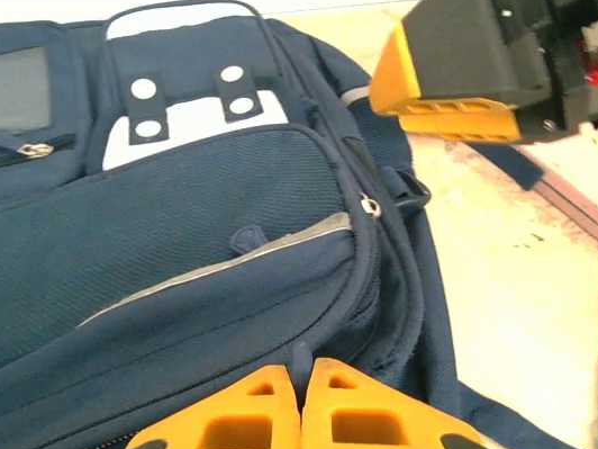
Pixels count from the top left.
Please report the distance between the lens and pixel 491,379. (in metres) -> That's 0.299 m.
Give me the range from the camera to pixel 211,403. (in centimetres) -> Approximately 7.4 cm.
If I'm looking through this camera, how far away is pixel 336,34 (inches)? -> It's 19.1 in away.
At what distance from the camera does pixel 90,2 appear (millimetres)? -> Maybe 447 mm.
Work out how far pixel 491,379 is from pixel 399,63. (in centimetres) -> It comes to 22.7 cm.
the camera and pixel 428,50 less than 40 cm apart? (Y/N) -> Y
